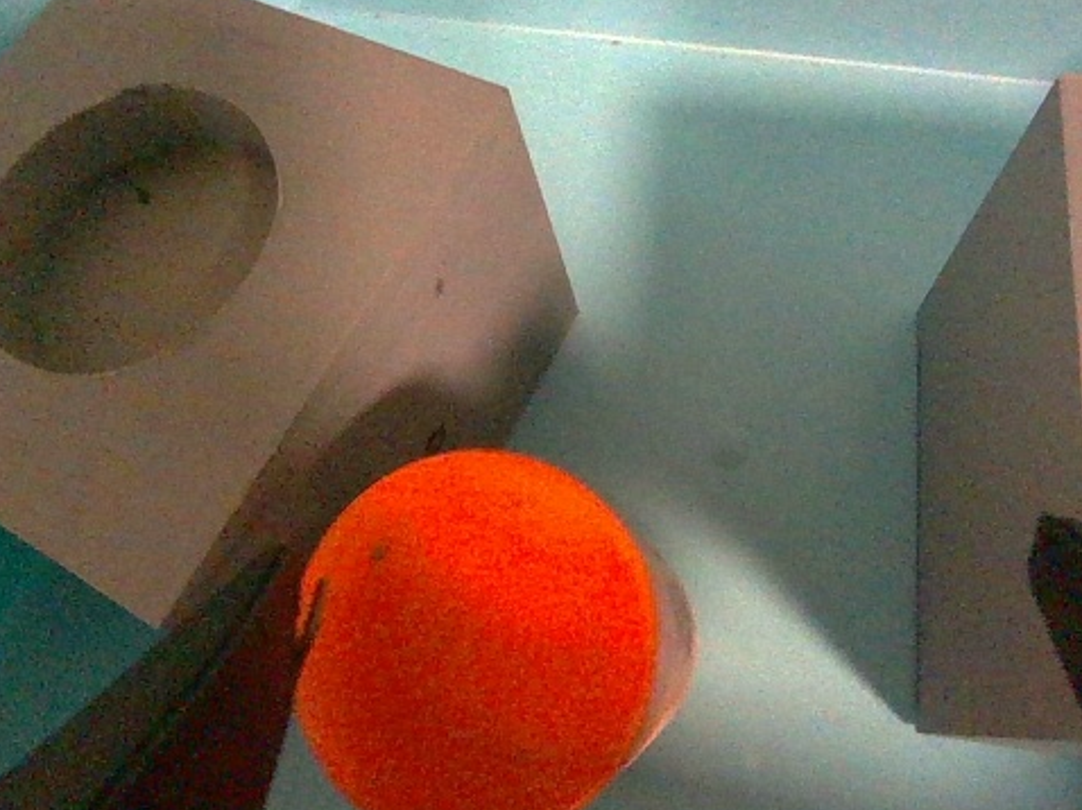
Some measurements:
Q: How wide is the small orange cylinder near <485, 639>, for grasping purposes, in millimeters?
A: 47 millimeters.
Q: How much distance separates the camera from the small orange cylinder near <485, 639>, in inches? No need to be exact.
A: 4 inches.
